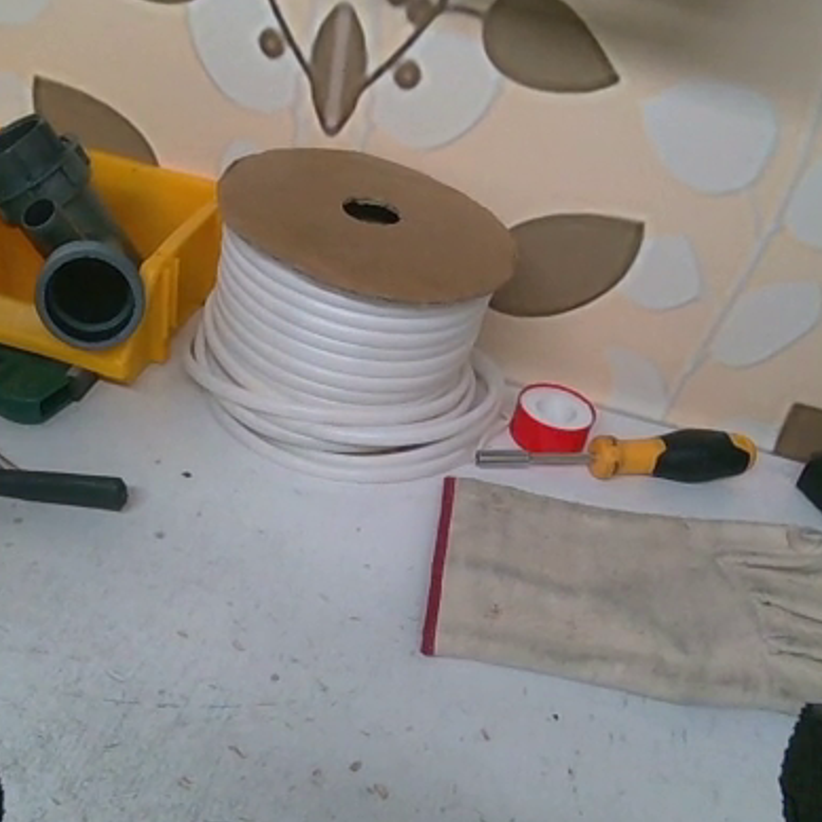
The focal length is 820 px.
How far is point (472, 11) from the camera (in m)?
0.475
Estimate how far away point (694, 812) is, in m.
0.342
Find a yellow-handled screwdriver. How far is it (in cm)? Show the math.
Position in the image: (692, 455)
Endpoints: (476, 456), (755, 456)
Size in the image = 755 - 476 = 279 px
Real size ~ 17.8 cm
Depth = focal length * real size / size in the image = 820 * 17.8 / 279 = 52.3 cm
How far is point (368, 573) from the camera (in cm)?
41.8
